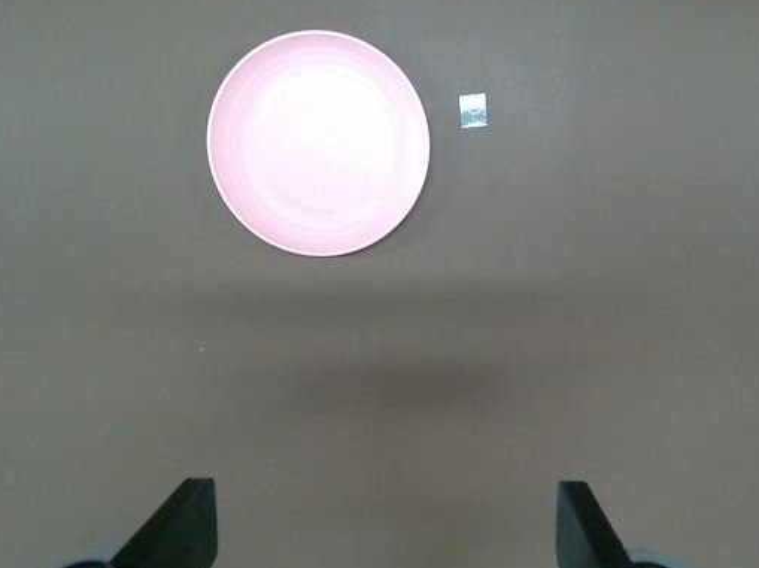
State the lateral offset of the pink plate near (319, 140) with respect to the gripper tips. (Unit: cm)
=> 8.8 cm to the left
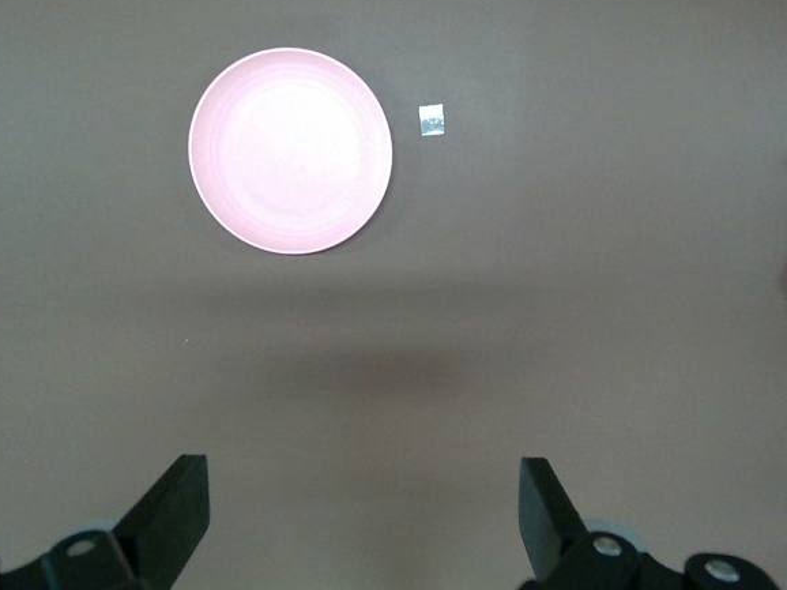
State the lateral offset of the pink plate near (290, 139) with respect to the gripper tips. (Unit: cm)
=> 10.0 cm to the left
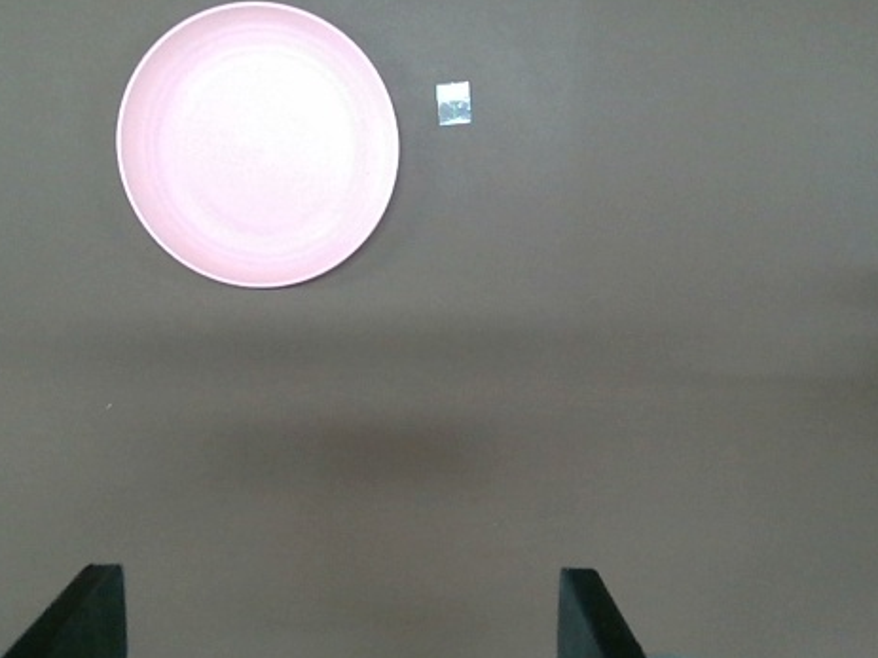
State the lateral offset of the small label with respect to the gripper tips. (Unit: cm)
=> 5.6 cm to the right
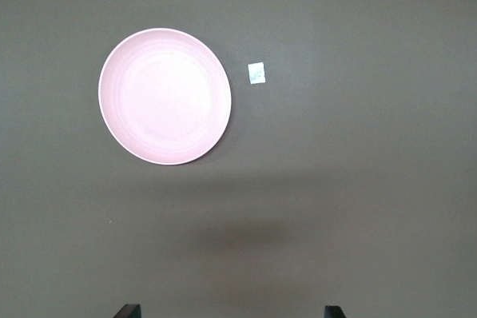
State the lateral offset of the pink plate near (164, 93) with respect to the gripper tips. (Unit: cm)
=> 12.9 cm to the left
